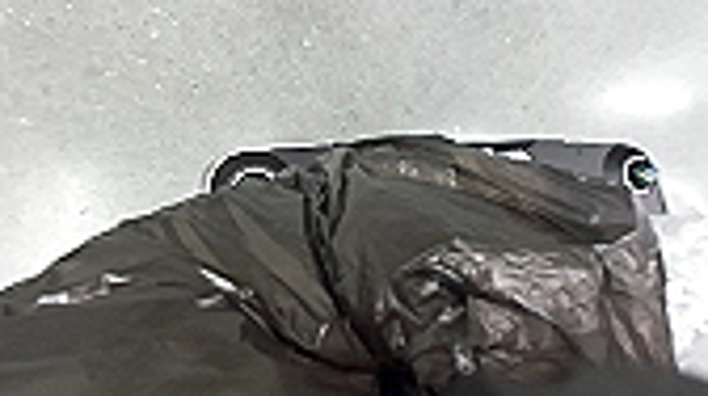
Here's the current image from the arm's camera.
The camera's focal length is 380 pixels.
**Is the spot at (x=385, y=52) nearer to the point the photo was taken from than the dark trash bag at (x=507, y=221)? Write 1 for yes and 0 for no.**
0

